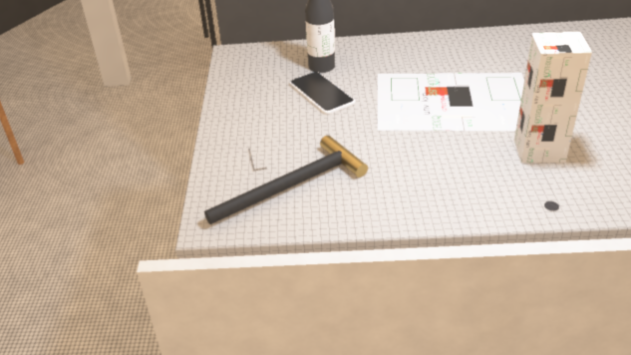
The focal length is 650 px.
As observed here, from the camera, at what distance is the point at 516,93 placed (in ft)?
4.375

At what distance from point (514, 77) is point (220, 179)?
2.161 ft

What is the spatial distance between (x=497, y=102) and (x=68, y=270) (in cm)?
159.0

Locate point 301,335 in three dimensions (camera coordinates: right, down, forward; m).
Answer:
(-0.020, 0.223, 0.931)

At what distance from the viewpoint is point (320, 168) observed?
3.749ft

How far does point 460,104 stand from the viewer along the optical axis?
1312 mm

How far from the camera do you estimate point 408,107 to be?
1.312 meters

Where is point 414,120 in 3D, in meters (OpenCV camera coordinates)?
(0.190, -0.111, 1.276)

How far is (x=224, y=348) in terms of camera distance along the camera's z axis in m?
0.945

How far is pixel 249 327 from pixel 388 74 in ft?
2.313

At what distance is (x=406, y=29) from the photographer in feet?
5.830

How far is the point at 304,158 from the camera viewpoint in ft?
3.931

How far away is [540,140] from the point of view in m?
1.130

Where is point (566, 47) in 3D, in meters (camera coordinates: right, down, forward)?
(0.389, -0.202, 1.036)

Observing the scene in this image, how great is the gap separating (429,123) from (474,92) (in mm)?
148

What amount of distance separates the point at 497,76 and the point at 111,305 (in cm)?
140.9

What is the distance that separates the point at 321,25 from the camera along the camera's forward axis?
1.361 meters
